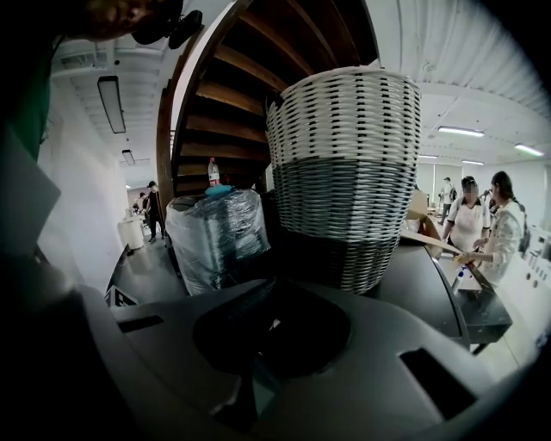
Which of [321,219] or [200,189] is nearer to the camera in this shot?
[321,219]

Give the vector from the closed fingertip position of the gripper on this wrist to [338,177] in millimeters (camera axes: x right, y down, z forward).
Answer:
(106, -115, 86)

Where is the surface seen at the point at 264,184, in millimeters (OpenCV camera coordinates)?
(-204, -547, 2177)

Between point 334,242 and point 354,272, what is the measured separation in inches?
3.19

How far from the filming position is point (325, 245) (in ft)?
0.815

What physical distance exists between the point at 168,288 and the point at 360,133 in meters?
2.324

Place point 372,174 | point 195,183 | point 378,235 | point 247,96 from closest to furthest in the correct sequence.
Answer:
1. point 372,174
2. point 378,235
3. point 247,96
4. point 195,183

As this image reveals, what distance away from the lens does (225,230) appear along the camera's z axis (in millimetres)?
672

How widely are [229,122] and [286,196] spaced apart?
1237mm

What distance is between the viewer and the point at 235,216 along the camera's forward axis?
0.707 m

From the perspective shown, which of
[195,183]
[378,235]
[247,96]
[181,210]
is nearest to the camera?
[378,235]

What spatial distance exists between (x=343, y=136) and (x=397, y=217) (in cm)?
17.3

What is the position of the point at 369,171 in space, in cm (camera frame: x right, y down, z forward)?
(14.1, -6.8, 16.7)

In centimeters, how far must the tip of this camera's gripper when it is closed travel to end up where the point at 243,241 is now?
67.4

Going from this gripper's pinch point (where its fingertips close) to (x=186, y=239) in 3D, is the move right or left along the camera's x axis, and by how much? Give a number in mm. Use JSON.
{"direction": "left", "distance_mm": 495}

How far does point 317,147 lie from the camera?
0.191 meters

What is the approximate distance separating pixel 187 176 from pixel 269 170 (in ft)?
3.971

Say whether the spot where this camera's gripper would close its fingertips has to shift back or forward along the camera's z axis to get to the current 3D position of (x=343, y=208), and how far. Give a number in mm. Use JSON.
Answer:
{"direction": "forward", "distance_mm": 101}

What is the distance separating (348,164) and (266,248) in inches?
34.10

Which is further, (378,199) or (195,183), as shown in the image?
(195,183)

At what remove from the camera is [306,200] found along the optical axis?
0.246 metres

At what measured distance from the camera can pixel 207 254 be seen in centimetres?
64.4

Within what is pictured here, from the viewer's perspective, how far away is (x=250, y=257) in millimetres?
813

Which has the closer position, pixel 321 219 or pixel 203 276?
pixel 321 219

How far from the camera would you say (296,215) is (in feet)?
0.914

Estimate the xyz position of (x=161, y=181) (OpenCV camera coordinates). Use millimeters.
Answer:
(-1184, -365, 1055)

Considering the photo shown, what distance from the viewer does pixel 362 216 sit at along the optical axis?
19.8cm
